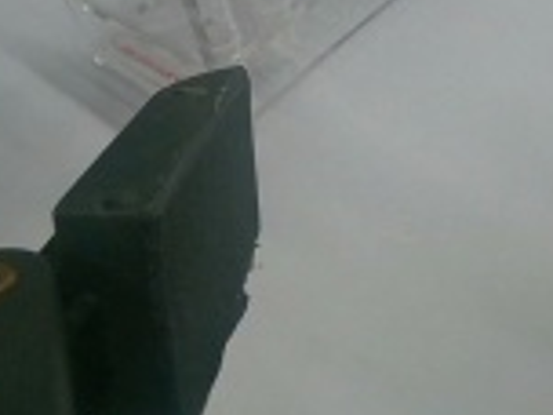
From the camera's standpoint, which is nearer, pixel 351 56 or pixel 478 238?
pixel 478 238

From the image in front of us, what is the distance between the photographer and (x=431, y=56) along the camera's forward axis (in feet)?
0.937

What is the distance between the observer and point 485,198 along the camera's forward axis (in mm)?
243

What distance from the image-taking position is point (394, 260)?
23.6 centimetres

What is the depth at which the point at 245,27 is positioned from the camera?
0.839ft

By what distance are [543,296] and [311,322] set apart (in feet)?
0.217

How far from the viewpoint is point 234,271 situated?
9.6cm

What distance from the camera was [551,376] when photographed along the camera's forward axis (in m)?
0.204

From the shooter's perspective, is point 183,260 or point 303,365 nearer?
point 183,260

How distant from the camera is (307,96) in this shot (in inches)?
11.20

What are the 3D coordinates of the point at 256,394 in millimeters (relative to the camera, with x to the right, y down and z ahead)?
(-4, 49, 219)

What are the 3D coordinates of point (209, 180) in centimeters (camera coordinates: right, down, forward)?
(-0.7, -0.3, 8.8)

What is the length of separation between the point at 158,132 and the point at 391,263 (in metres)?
0.155

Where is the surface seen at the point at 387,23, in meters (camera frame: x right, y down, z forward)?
(0.043, -0.071, 0.301)

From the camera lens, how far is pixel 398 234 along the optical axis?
0.241m

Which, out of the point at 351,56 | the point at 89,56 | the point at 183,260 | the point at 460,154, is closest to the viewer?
the point at 183,260

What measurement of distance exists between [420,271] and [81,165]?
12.3 centimetres

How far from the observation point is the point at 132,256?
0.075 metres

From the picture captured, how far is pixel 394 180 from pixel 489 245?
3.9 cm

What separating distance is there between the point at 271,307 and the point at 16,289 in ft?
0.540

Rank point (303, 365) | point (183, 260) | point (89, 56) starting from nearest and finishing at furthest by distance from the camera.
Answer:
point (183, 260)
point (303, 365)
point (89, 56)

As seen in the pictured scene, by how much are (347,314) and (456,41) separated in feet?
0.392

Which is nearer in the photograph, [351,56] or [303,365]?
[303,365]
